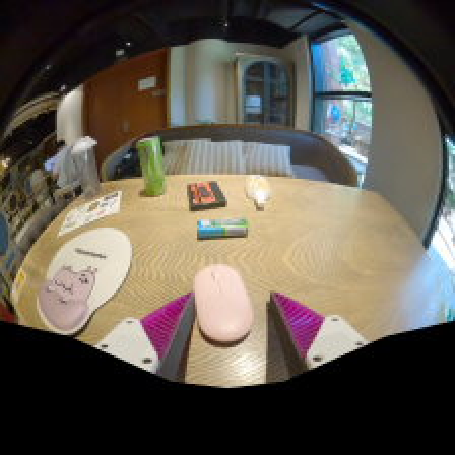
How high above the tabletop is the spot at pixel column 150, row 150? 12.4 cm
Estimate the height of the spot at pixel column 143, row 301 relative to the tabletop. 0.0 cm
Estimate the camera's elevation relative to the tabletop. 19.0 cm
